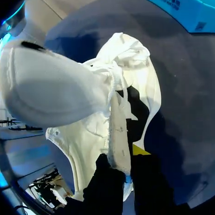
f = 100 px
Query: Which has the lower depth value, pixel (62,177) or pixel (167,95)?
Result: Looks like pixel (167,95).
Query: Estimate depth: pixel (199,73). Round it.
Result: Approximately 15cm.
Query: Distance from camera to pixel (164,104): does it exceed 30cm? Write 1 for yes and 0 for no.
Result: 0
